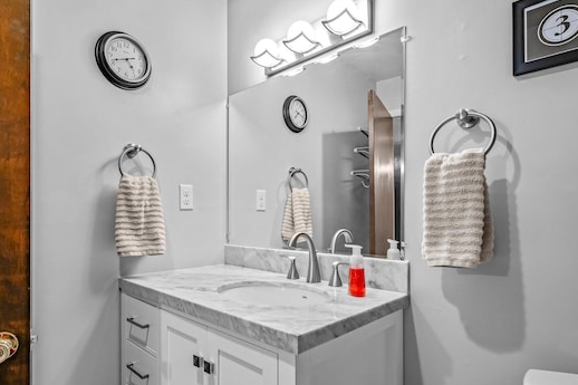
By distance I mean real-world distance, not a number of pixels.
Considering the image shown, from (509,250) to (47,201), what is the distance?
1.64 meters

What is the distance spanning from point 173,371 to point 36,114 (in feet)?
3.66

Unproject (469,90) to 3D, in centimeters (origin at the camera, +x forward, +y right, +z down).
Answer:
(118, 57, -32)

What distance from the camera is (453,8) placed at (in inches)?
48.3

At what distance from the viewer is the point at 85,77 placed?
57.7 inches

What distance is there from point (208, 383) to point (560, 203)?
3.79 feet

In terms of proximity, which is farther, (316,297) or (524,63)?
(316,297)

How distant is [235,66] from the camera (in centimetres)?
200

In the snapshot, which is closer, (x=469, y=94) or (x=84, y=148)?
(x=469, y=94)

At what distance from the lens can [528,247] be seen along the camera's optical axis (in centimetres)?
105

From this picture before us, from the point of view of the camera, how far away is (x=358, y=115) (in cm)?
144

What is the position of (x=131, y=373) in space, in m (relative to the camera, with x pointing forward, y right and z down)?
(1.43, -0.68, 0.78)

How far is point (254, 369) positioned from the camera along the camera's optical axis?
937 mm

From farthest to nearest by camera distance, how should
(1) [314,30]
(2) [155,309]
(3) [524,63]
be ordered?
1. (1) [314,30]
2. (2) [155,309]
3. (3) [524,63]

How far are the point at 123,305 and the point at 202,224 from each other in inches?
22.3

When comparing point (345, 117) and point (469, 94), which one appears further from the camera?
point (345, 117)

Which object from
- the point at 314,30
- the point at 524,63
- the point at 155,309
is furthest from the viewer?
the point at 314,30

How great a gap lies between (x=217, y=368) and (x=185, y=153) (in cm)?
112

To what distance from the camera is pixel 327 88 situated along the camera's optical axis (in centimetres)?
157

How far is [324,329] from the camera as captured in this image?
90 cm

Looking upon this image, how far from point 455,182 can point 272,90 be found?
105cm

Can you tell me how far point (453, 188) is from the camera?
3.51 feet

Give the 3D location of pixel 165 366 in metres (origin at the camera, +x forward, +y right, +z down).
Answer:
(1.24, -0.46, 0.64)
